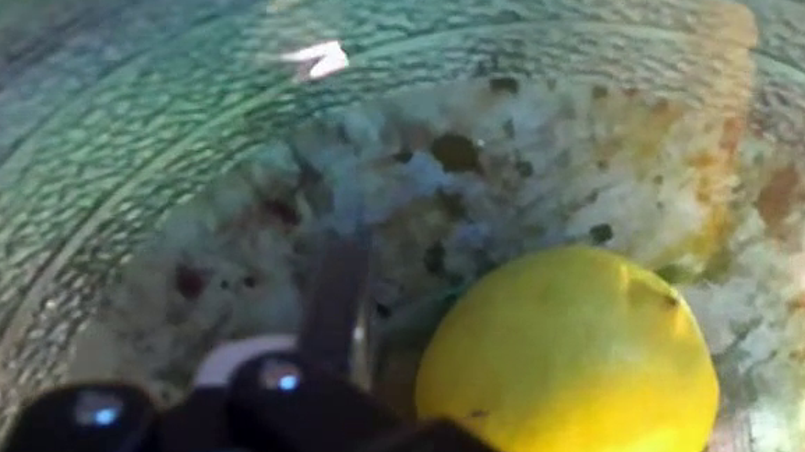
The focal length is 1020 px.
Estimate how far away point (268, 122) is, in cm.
20.9
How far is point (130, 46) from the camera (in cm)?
15.3
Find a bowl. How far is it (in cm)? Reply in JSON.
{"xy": [726, 52], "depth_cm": 18.3}
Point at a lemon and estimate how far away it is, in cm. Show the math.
Location: (564, 366)
Endpoints: (458, 301), (706, 438)
Size in the image = sqrt((706 - 458)^2 + (438 - 301)^2) = 283 px
True size ≈ 5.6 cm
Distance from the camera = focal length * true size / size in the image = 1020 * 5.6 / 283 = 20.2 cm
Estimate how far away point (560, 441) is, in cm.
19.1
